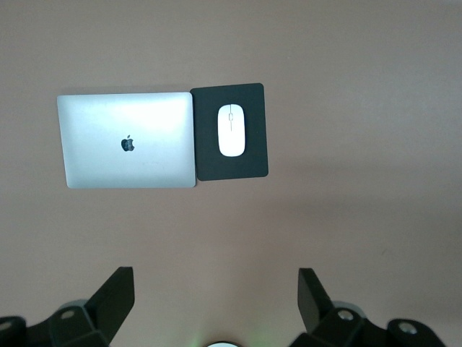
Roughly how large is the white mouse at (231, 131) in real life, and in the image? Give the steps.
Real size ≈ 11.3 cm
Opposite edges: (230, 105), (232, 156)
Apparent size = √((232 − 230)² + (156 − 105)²) = 51 px
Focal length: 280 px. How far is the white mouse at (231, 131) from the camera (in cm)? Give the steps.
Depth = focal length × real size / apparent size = 280 × 11.3 / 51 = 62.0 cm
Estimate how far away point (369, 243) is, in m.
0.669
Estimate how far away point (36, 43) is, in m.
0.606
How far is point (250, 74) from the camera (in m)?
0.609
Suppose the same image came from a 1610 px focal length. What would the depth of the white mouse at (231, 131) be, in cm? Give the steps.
Depth = focal length × real size / apparent size = 1610 × 11.3 / 51 = 356.7 cm
